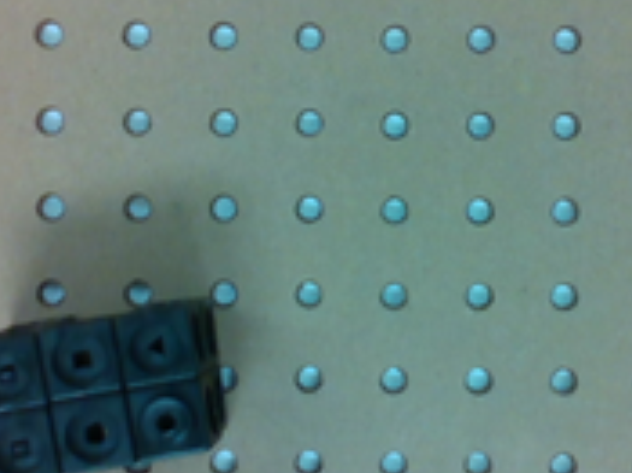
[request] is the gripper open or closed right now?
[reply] can't tell, there's no clear pair of jaws in view.
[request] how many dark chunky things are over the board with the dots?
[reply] just one
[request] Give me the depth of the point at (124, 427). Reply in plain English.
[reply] Approximately 11.5 in.
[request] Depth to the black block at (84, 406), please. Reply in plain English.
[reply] 11.6 in.
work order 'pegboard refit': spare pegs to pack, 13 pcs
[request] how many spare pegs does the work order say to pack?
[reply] 13 pcs
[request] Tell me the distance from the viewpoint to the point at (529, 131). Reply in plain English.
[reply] The camera is 12.8 in from the point at (529, 131).
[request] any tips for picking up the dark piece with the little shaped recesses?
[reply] if it's loose, grip it by its flat sides and keep off the recesses on its face.
